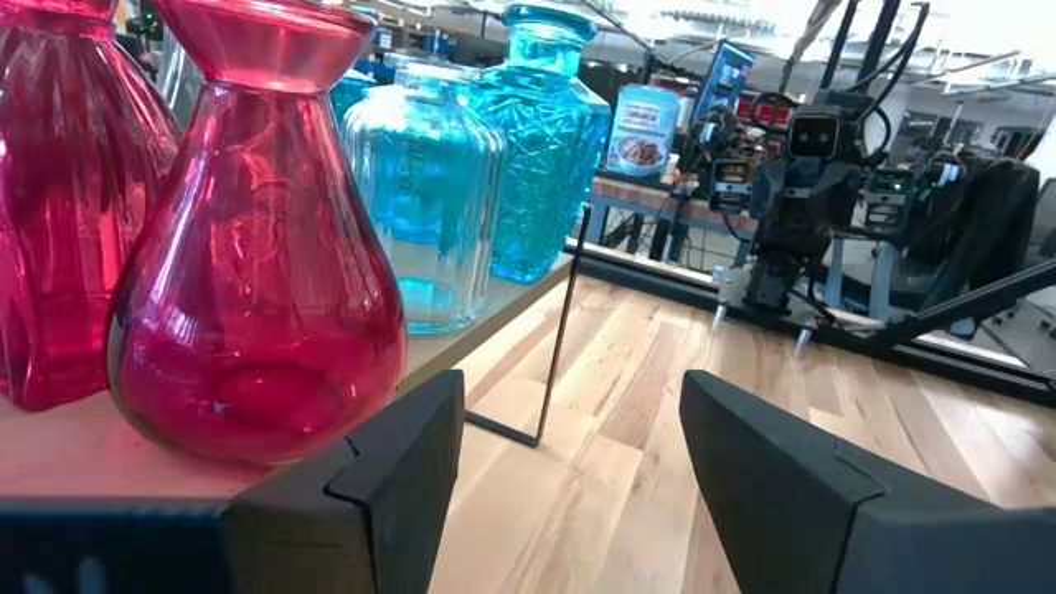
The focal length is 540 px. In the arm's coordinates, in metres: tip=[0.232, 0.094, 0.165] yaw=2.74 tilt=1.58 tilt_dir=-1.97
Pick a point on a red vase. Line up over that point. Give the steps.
Red vase: at (89, 139)
Where the gripper would land: below the picture
Error right in the picture ≈ -0.122 m
Error up in the picture ≈ 0.035 m
Picture right, in the arm's axes = (cos(yaw), sin(yaw)) = (cos(2.74), sin(2.74)) = (-0.920, 0.391)
Picture up, in the arm's axes = (-sin(yaw), cos(yaw)) = (-0.391, -0.920)
Move = error right × picture right + error up × picture up = -0.122 × (-0.920, 0.391) + 0.035 × (-0.391, -0.920) = (0.099, -0.080) m
New position = tip + move = (0.232, 0.094) + (0.099, -0.080) = (0.331, 0.014) m
Distance to move = √(0.099² + (-0.080)²) = 0.127 m
Lined up before moving (within 0.02 m)? 0.127 ≥ 0.02, so no
